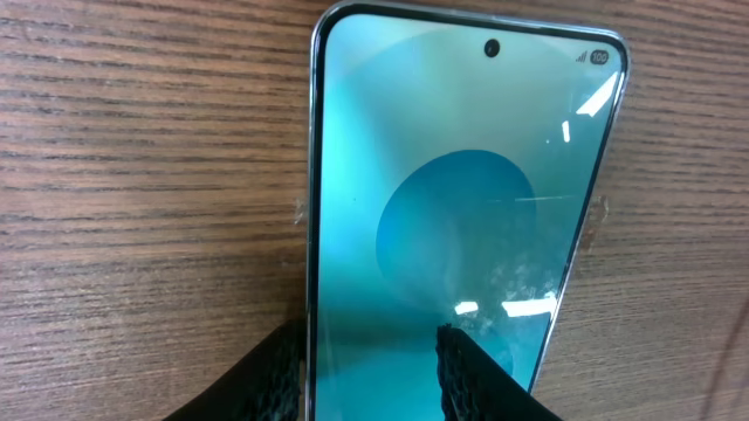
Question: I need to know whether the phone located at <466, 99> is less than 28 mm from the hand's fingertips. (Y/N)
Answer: N

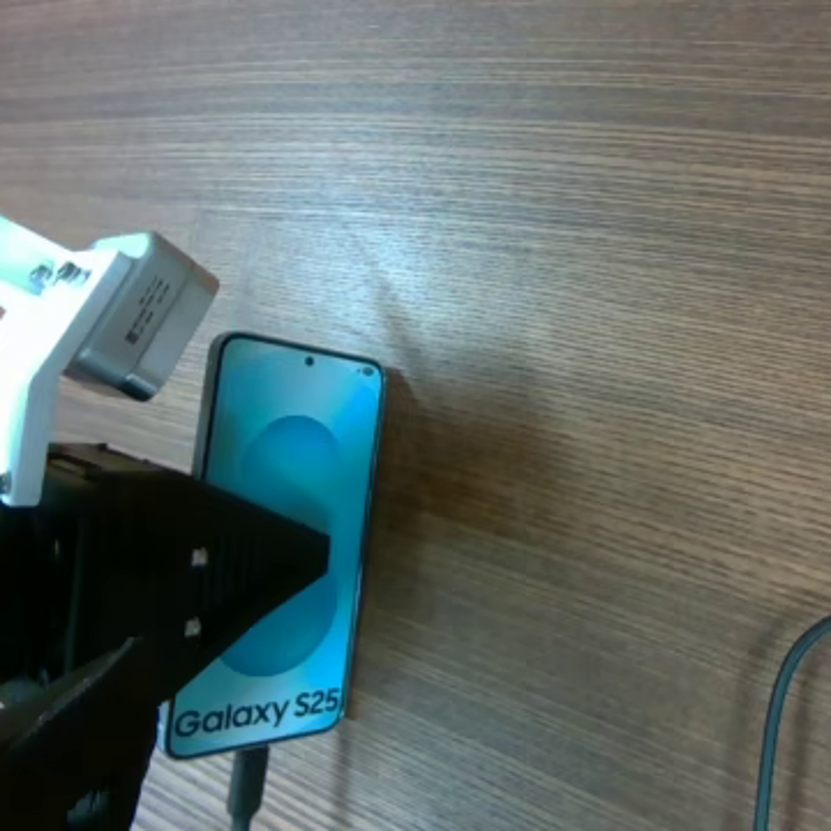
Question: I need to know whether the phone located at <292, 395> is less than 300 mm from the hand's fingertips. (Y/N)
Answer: Y

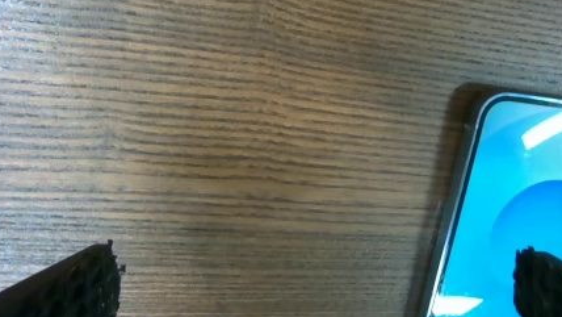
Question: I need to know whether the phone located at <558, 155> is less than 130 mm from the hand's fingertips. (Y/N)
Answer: Y

